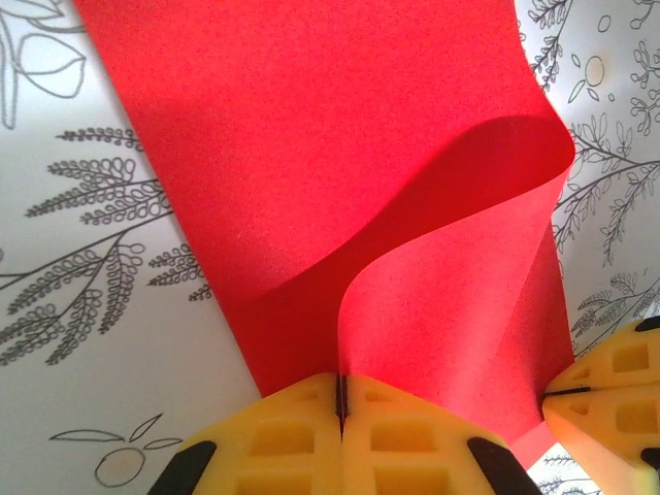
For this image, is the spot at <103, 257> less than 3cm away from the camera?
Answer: Nope.
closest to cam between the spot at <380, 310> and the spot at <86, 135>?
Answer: spot at <86, 135>
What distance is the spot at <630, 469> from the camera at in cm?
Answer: 10
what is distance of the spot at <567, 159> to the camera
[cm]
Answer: 12
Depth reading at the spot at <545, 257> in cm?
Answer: 12
